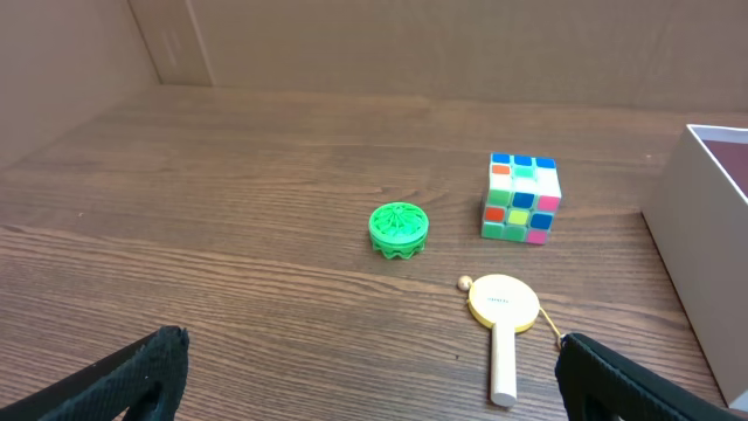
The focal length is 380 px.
Is the green toy left of the claw?
No.

Pretend the robot grabs the coloured puzzle cube near column 523, row 192 and brings it to the green toy. Does the gripper carry it left or right in the frame?
left

